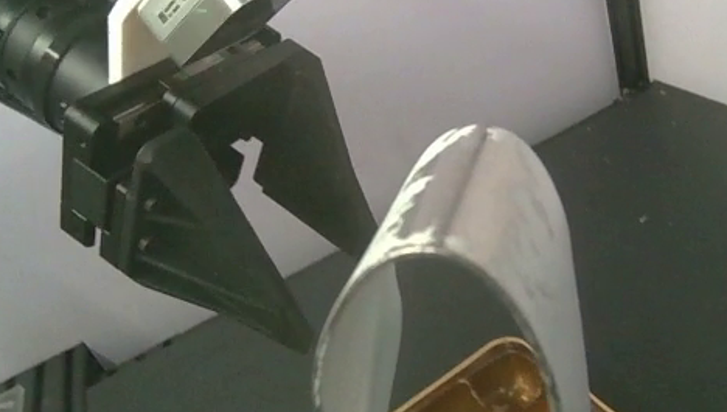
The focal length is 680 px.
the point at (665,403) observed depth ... 43.9 cm.
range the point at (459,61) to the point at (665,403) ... 44.9 cm.
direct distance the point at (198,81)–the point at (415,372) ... 36.4 cm.
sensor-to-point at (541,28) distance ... 77.9 cm.
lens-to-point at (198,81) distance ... 24.3 cm.
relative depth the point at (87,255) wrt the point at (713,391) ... 27.1 cm.
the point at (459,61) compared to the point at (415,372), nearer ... The point at (415,372).
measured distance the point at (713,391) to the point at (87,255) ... 57.9 cm.
